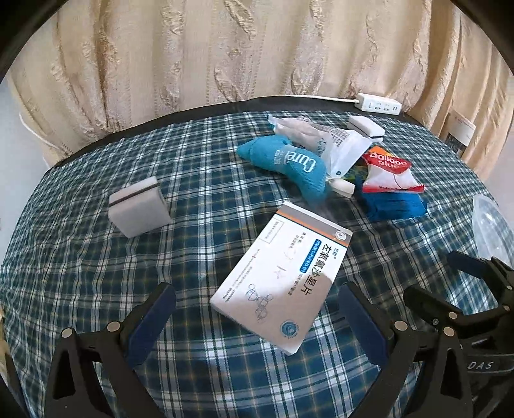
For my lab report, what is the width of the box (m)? For the box, the width is 0.063 metres.
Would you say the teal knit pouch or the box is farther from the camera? Between the teal knit pouch and the box, the greater distance from the camera belongs to the teal knit pouch.
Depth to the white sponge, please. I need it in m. The white sponge lies at roughly 0.148 metres from the camera.
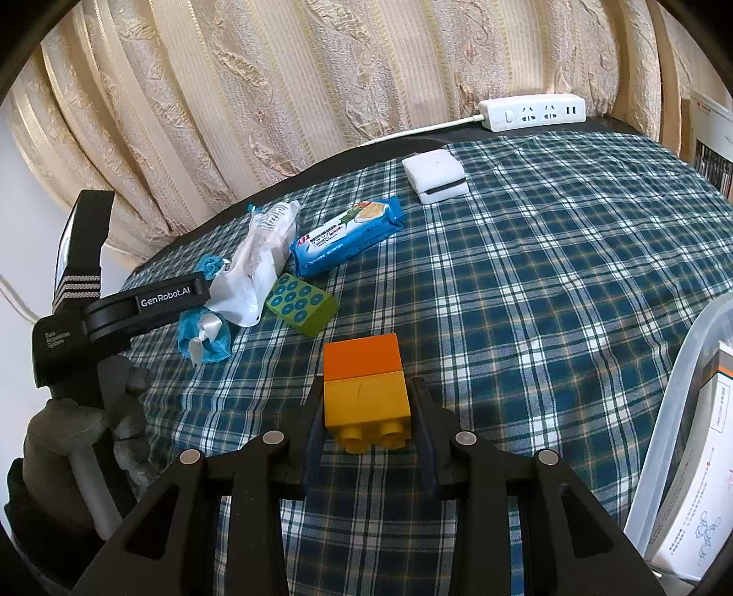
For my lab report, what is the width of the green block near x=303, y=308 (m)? For the green block near x=303, y=308, the width is 0.032 metres.
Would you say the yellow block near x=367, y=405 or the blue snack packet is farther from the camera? Between the yellow block near x=367, y=405 and the blue snack packet, the greater distance from the camera belongs to the blue snack packet.
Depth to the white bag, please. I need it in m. The white bag lies at roughly 0.196 metres from the camera.
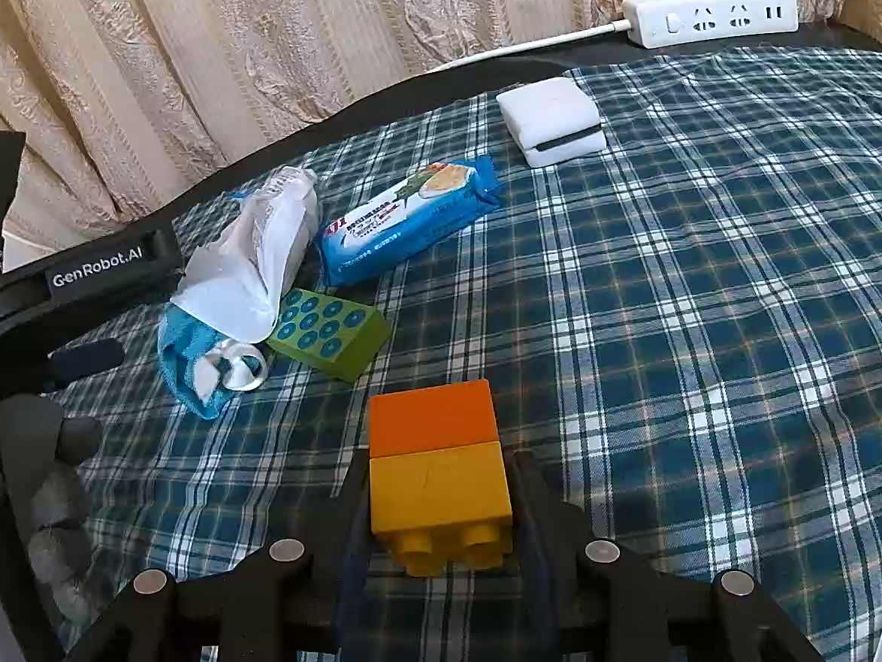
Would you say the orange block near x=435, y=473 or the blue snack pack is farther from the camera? Between the orange block near x=435, y=473 and the blue snack pack, the greater distance from the camera belongs to the blue snack pack.
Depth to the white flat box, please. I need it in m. The white flat box lies at roughly 0.212 metres from the camera.
